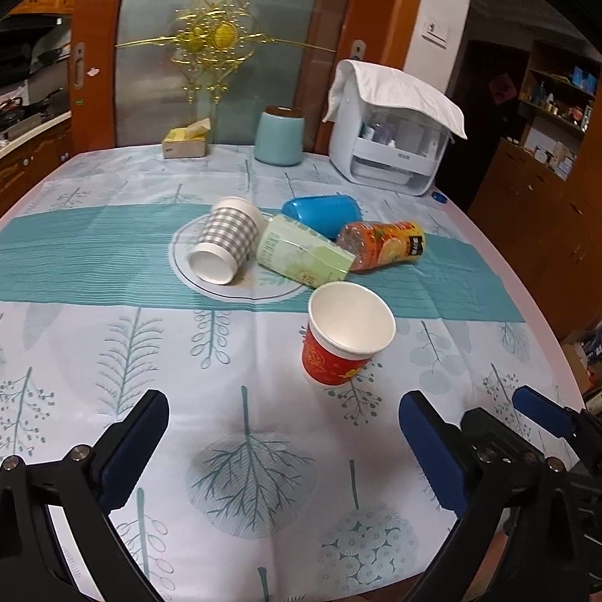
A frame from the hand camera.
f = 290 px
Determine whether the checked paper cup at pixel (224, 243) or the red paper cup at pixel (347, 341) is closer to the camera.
the red paper cup
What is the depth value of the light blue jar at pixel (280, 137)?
540 mm from the camera.
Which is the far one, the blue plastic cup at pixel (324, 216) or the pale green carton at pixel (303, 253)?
The more distant is the blue plastic cup.
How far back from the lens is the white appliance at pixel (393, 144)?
That's 517 mm.
